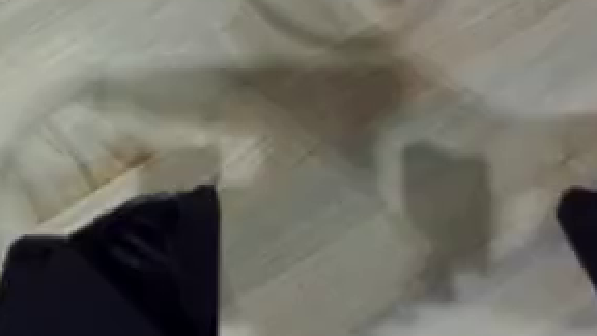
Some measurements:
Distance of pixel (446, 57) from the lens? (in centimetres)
42.9
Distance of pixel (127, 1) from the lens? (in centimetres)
40.7
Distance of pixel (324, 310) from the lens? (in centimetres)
42.2
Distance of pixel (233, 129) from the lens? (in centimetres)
41.5
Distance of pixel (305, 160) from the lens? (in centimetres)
42.0
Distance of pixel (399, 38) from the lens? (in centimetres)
42.6
